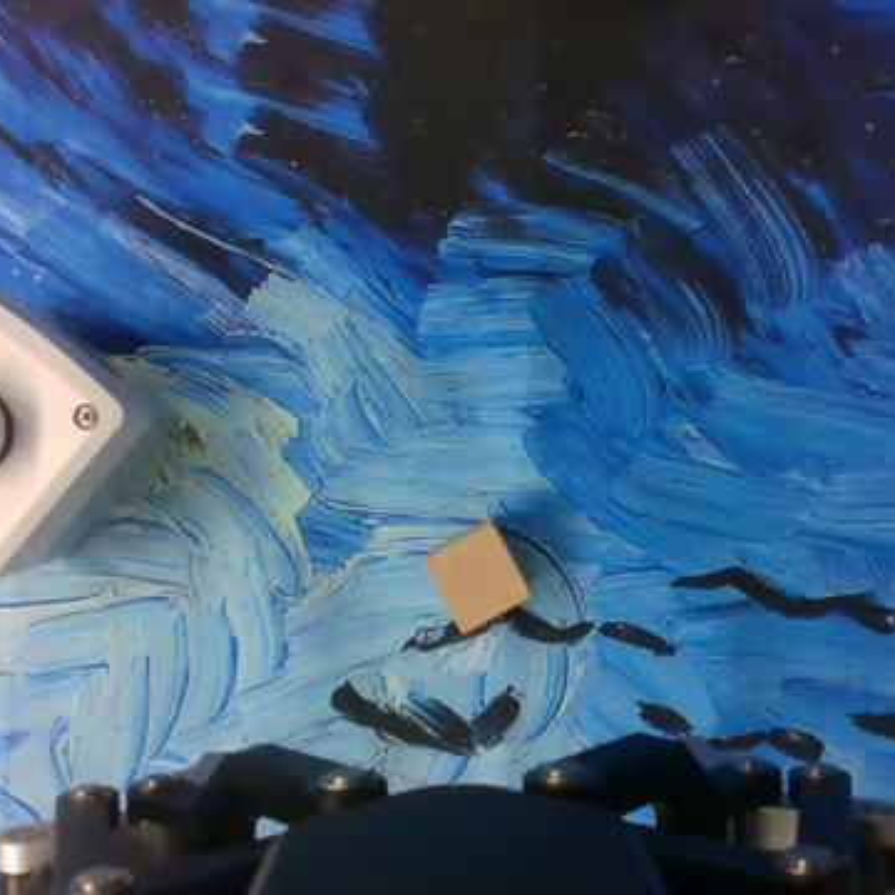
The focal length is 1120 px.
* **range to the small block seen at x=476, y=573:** 15 inches
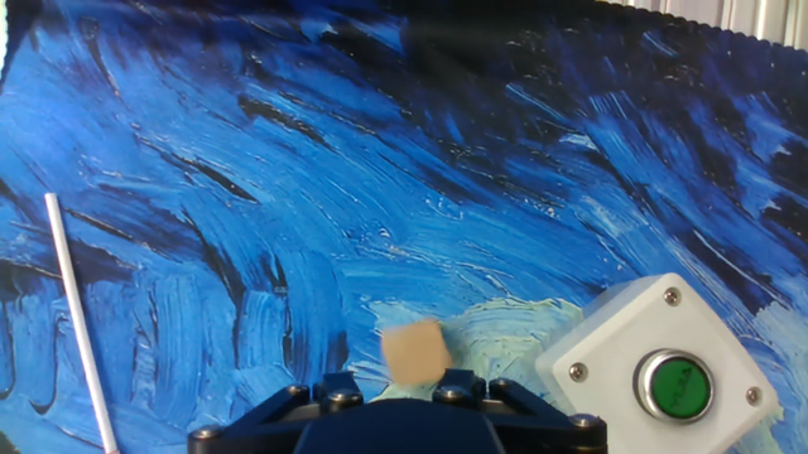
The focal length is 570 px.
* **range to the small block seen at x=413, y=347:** 11 inches
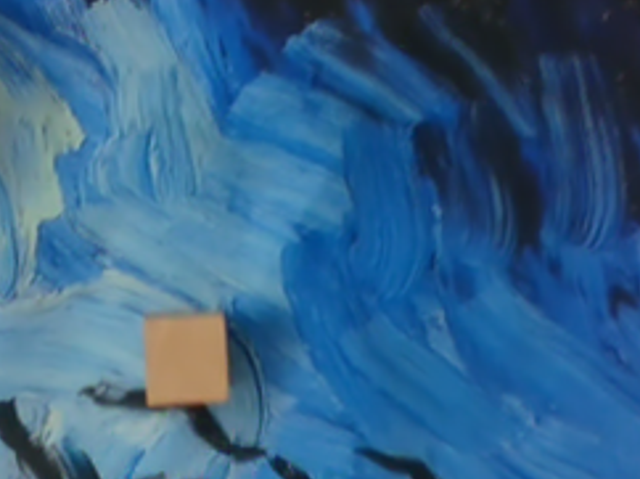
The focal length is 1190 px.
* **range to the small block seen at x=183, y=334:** 16 inches
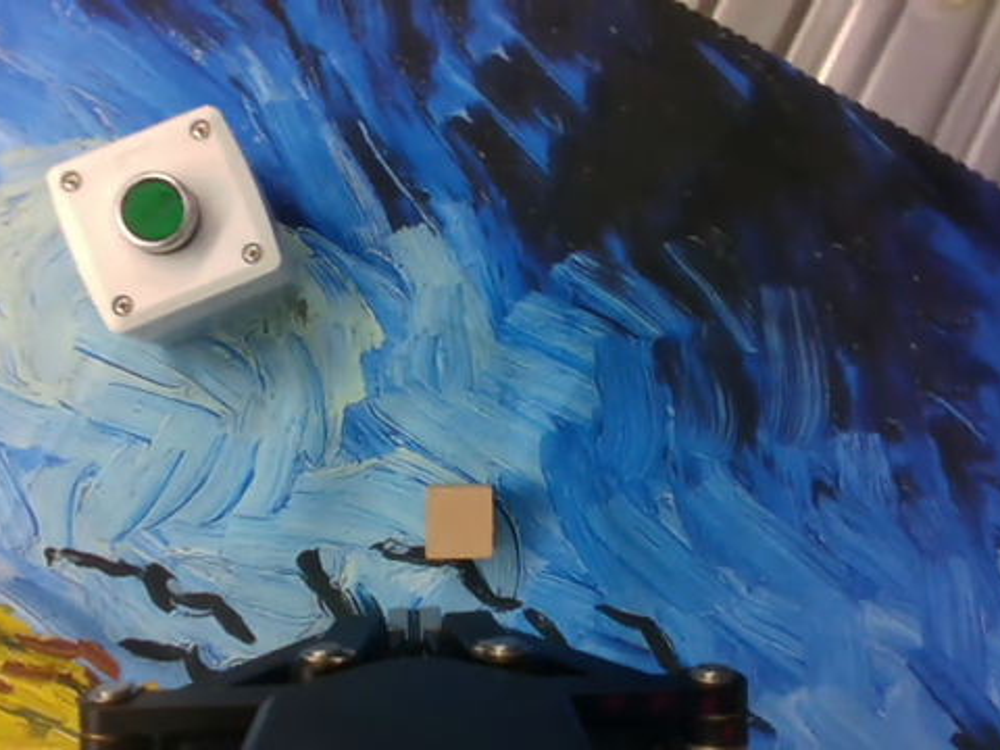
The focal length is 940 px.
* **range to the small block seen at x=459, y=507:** 16 inches
